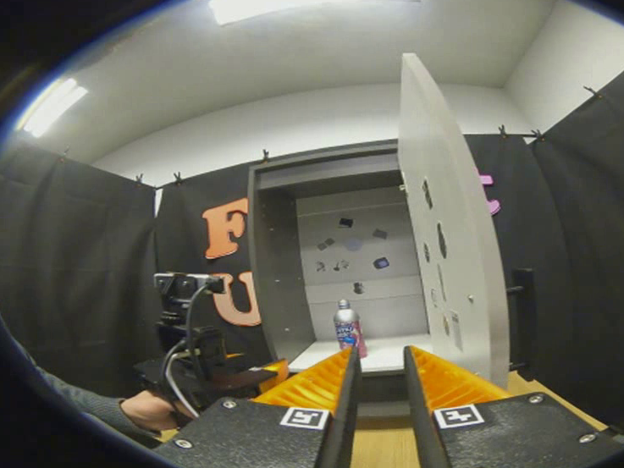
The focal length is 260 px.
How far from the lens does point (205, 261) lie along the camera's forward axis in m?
1.18

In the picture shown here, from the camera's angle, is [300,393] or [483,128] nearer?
[300,393]

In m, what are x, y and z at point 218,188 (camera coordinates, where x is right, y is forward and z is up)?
(-0.490, 1.218, 0.269)

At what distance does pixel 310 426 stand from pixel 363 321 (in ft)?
2.85

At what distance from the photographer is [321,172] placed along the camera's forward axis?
66.0 centimetres

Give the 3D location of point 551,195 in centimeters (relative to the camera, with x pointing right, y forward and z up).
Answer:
(117.2, 84.2, 28.1)

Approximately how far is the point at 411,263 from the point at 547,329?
838 mm

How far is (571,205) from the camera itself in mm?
710

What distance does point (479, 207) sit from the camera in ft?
0.52

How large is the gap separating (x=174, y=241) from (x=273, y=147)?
757mm

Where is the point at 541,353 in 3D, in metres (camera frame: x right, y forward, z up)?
(1.055, 0.697, -0.640)

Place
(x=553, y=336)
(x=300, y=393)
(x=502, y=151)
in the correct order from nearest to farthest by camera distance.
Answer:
(x=300, y=393)
(x=553, y=336)
(x=502, y=151)

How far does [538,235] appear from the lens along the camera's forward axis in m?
0.85

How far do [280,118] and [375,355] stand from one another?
4.718ft

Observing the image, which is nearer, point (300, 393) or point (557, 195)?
point (300, 393)

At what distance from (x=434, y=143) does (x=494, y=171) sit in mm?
1107

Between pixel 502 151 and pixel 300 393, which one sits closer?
pixel 300 393

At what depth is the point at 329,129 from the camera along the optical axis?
1301 millimetres

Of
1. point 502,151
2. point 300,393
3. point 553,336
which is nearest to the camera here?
point 300,393

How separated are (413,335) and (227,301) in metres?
0.83

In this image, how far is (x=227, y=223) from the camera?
1.18 meters

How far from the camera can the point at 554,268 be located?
0.79 metres

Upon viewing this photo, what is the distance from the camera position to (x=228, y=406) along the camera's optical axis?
69mm
